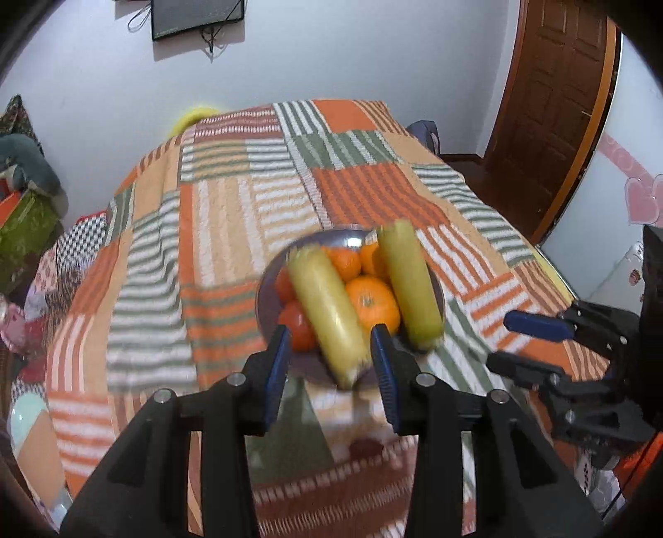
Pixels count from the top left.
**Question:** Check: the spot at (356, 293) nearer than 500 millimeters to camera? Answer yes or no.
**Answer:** yes

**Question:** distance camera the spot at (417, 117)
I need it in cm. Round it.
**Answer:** 140 centimeters

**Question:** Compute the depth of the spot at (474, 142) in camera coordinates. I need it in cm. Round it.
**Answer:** 176 centimeters

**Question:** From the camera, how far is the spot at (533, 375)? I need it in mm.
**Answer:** 103 millimeters

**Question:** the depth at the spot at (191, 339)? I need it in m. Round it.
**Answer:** 0.22 meters

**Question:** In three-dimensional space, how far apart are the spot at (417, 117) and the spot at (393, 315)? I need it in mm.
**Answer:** 1650 millimeters

